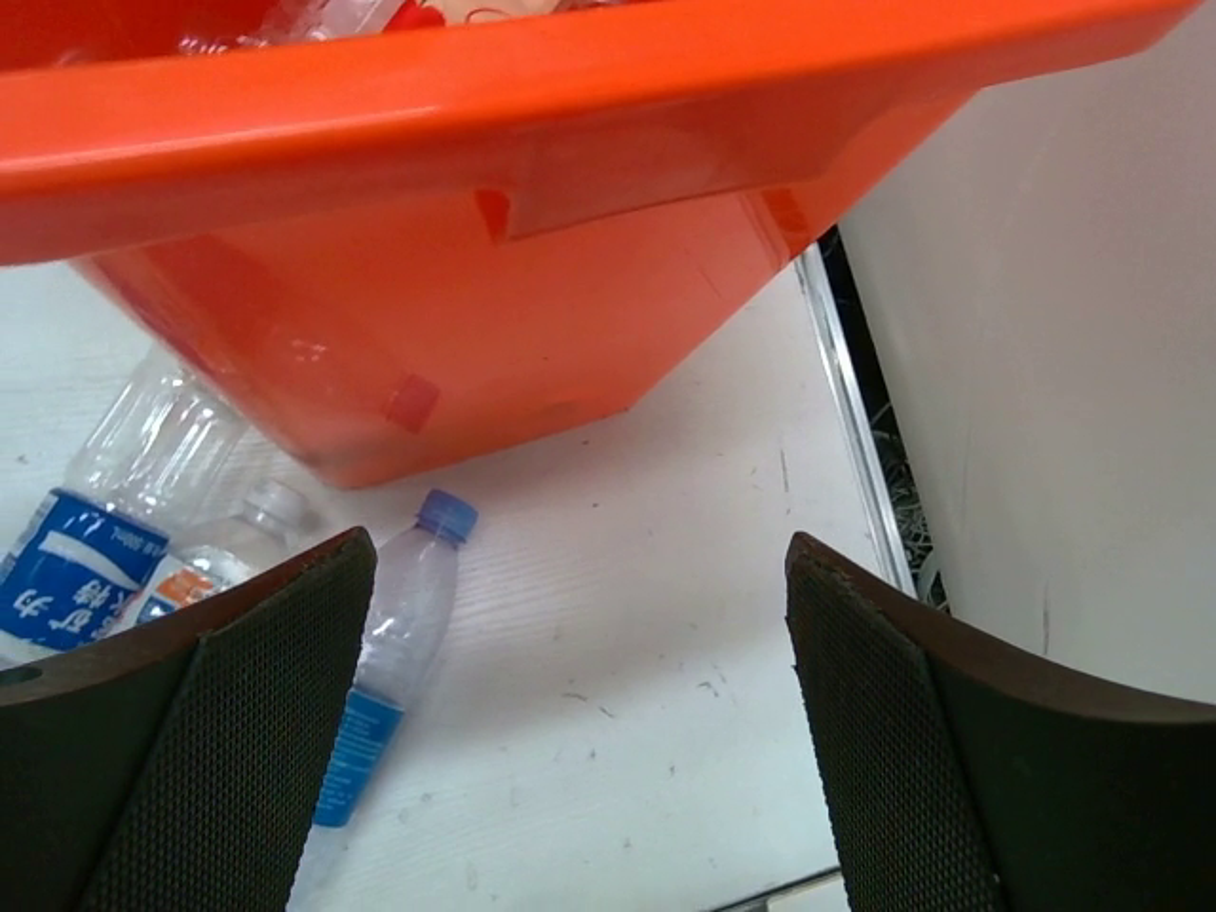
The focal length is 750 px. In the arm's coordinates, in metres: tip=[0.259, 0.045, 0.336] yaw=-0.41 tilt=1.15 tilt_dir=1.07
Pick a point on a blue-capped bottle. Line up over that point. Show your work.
Blue-capped bottle: pixel (137, 483)
Where the gripper would land: (492, 623)
Gap right in the picture ≈ -0.210 m
Gap up in the picture ≈ 0.075 m
Picture right, in the arm's axes = (cos(yaw), sin(yaw)) = (cos(-0.41), sin(-0.41)) = (0.917, -0.399)
Picture up, in the arm's axes = (-sin(yaw), cos(yaw)) = (0.399, 0.917)
Move = gap right × picture right + gap up × picture up = -0.210 × (0.917, -0.399) + 0.075 × (0.399, 0.917) = (-0.163, 0.153) m
New position = tip + move = (0.259, 0.045) + (-0.163, 0.153) = (0.096, 0.198) m
Distance to move = √((-0.163)² + 0.153²) = 0.224 m
Lined up before the move (within 0.02 m)? 0.224 ≥ 0.02, so no
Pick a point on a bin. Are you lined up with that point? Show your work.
Bin: pixel (437, 246)
Where the gripper would land: (492, 623)
Gap right in the picture ≈ -0.033 m
Gap up in the picture ≈ 0.073 m
Picture right, in the arm's axes = (cos(yaw), sin(yaw)) = (cos(-0.41), sin(-0.41)) = (0.917, -0.399)
Picture up, in the arm's axes = (-sin(yaw), cos(yaw)) = (0.399, 0.917)
Move = gap right × picture right + gap up × picture up = -0.033 × (0.917, -0.399) + 0.073 × (0.399, 0.917) = (-0.001, 0.080) m
New position = tip + move = (0.259, 0.045) + (-0.001, 0.080) = (0.258, 0.125) m
Distance to move = √((-0.001)² + 0.080²) = 0.080 m
Lined up (within 0.02 m)? 0.080 ≥ 0.02, so no
